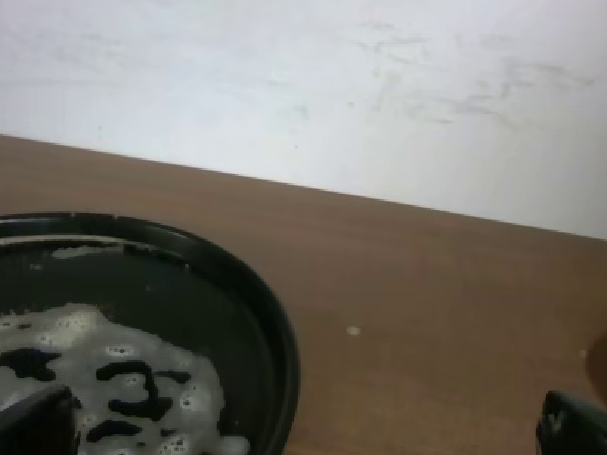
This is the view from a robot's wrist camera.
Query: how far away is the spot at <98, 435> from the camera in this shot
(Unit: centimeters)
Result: Approx. 27.1 centimeters.
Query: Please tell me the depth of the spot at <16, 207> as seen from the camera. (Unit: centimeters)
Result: Approx. 49.3 centimeters.
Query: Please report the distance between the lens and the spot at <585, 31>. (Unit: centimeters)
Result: Approx. 51.2 centimeters.
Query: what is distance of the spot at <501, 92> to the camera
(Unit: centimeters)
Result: Approx. 55.1 centimeters.
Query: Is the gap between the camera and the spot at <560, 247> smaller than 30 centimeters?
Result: No.
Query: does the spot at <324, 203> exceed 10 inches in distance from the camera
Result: Yes.
